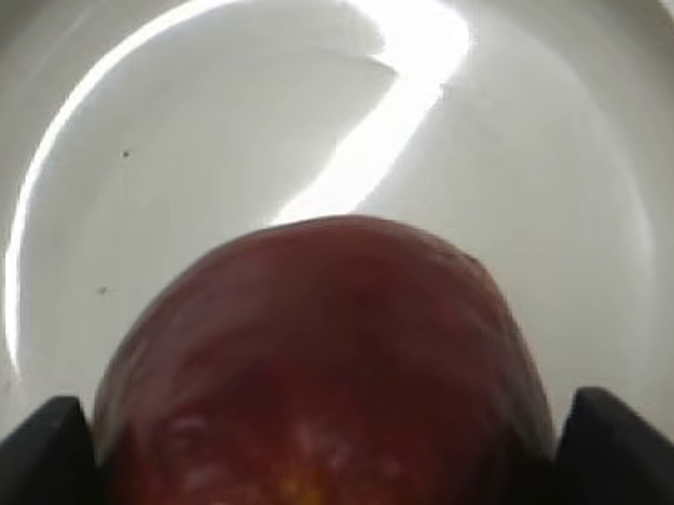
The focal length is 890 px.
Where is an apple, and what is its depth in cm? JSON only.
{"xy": [324, 462], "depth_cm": 9.4}
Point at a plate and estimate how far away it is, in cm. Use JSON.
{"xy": [627, 189], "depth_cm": 20.6}
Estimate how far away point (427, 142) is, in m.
0.217
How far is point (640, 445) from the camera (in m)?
0.100
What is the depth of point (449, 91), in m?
0.217
